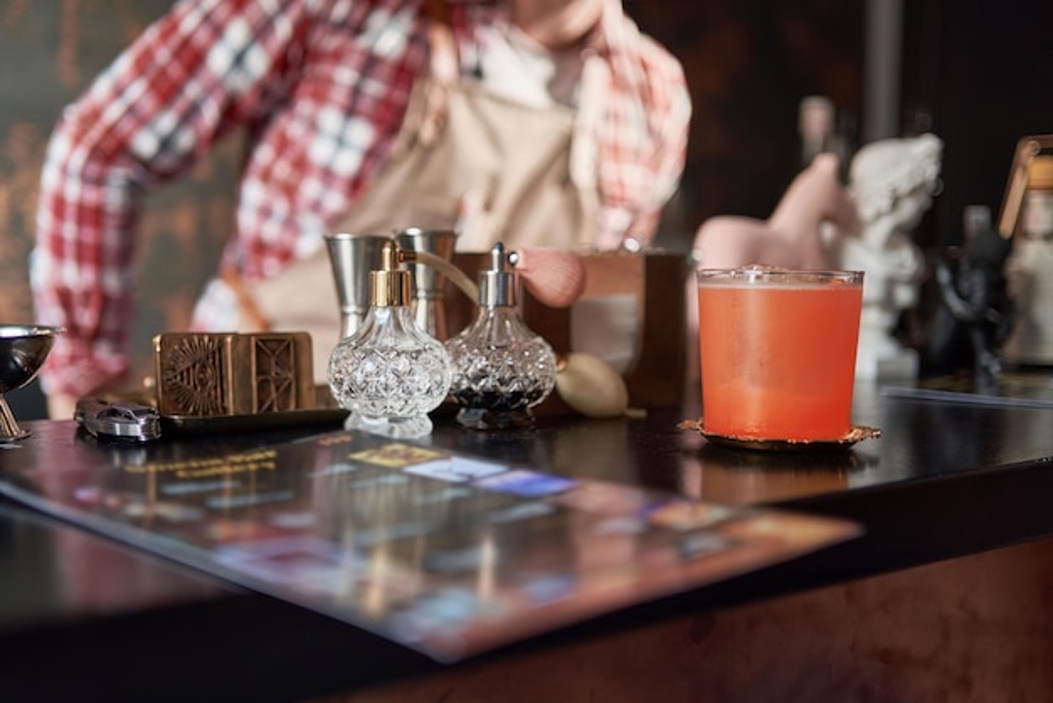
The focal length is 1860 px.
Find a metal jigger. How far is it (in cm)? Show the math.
Pixel: (429, 276)
Opposite edges: (426, 229), (436, 338)
Span in the image = √((436 − 426)² + (338 − 229)²) = 109 px
Actual span ≈ 7.0 cm
Distance = focal length × actual span / span in the image = 1860 × 7.0 / 109 = 119.4 cm
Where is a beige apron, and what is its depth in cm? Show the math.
Pixel: (449, 189)
Opposite edges: (241, 317), (584, 111)
Span in the image = √((584 − 241)² + (317 − 111)²) = 400 px
Actual span ≈ 37.0 cm
Distance = focal length × actual span / span in the image = 1860 × 37.0 / 400 = 172.1 cm
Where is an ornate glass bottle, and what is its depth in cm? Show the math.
Pixel: (389, 360)
Opposite edges: (389, 243), (391, 436)
Span in the image = √((391 − 389)² + (436 − 243)²) = 193 px
Actual span ≈ 11.2 cm
Distance = focal length × actual span / span in the image = 1860 × 11.2 / 193 = 107.9 cm
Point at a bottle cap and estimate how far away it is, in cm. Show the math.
Pixel: (391, 280)
Opposite edges: (389, 306), (391, 241)
Span in the image = √((391 − 389)² + (306 − 241)²) = 65 px
Actual span ≈ 3.8 cm
Distance = focal length × actual span / span in the image = 1860 × 3.8 / 65 = 108.7 cm
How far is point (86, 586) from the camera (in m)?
0.777
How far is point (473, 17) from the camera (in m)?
1.712
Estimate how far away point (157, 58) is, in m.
1.472
